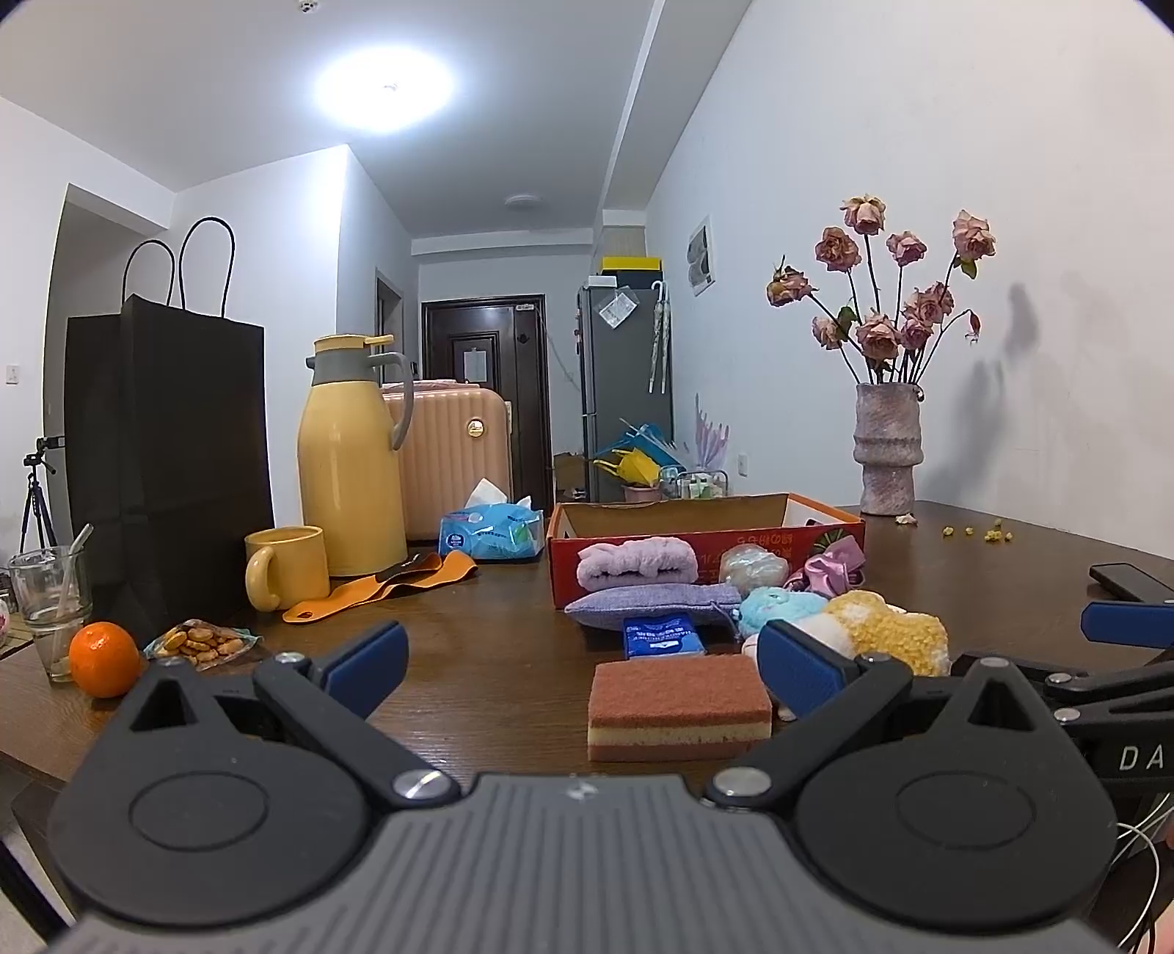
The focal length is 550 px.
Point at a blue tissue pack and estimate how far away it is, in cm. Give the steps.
Pixel: (661, 635)
Edges: (623, 639), (698, 633)
Size in pixels = √((698 − 623)² + (639 − 633)²) = 75 px
True size ≈ 5.4 cm
Depth = focal length × true size ÷ size in pixels = 550 × 5.4 ÷ 75 = 39.6 cm
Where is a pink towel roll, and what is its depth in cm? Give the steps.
Pixel: (635, 562)
Edges: (577, 568), (696, 558)
Size in pixels = √((696 − 577)² + (568 − 558)²) = 119 px
True size ≈ 10.2 cm
Depth = focal length × true size ÷ size in pixels = 550 × 10.2 ÷ 119 = 47.1 cm
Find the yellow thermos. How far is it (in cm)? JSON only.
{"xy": [353, 456], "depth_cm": 63.4}
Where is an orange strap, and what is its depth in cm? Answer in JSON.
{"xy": [378, 590], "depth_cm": 57.1}
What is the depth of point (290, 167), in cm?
257.5
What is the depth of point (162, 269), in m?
2.54
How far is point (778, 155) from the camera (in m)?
1.53
